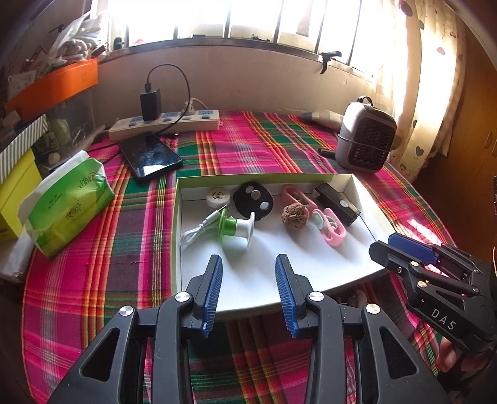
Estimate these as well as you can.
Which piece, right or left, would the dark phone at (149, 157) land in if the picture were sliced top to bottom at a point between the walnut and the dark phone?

left

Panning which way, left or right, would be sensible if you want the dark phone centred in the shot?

left

